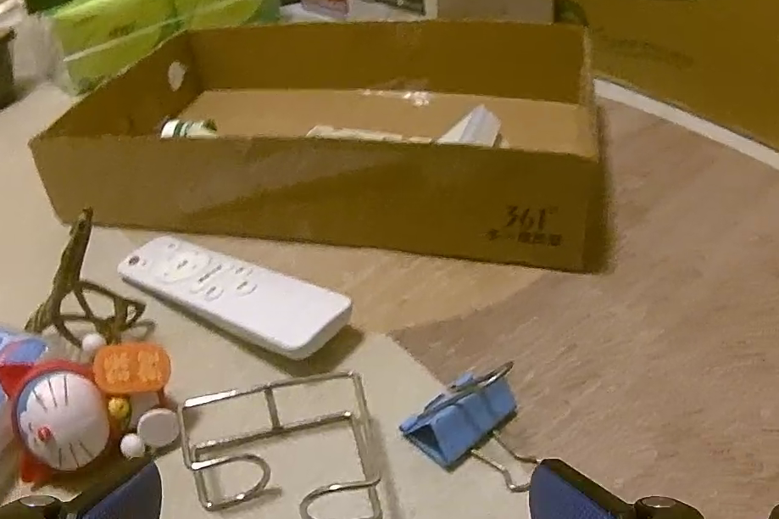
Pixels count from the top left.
In a horizontally flipped copy of this image, which side of the white remote would the blue binder clip be on, right or left?
[a] right
[b] left
b
Scanning the image right to left, which of the blue binder clip or the white remote would the arm reach last?
[a] the blue binder clip
[b] the white remote
b
